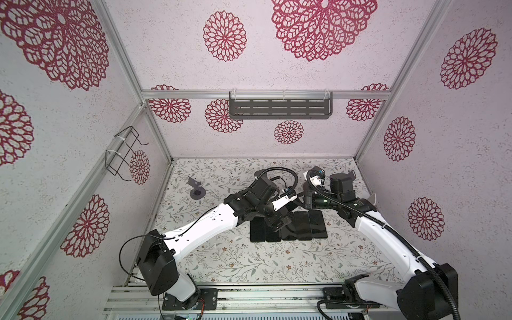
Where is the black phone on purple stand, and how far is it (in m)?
(258, 233), 0.923 m
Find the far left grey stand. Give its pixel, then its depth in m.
(198, 192), 1.064 m
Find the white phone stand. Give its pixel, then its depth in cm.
(373, 199), 91.1 cm
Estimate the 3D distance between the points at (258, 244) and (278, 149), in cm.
60.7
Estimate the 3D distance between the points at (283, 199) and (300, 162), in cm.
62.8
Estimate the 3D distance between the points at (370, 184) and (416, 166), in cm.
33.9
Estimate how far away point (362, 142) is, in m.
1.188
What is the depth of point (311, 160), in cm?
123.8
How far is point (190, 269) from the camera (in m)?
0.826
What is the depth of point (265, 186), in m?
0.571
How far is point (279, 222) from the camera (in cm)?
67.7
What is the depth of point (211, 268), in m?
0.827
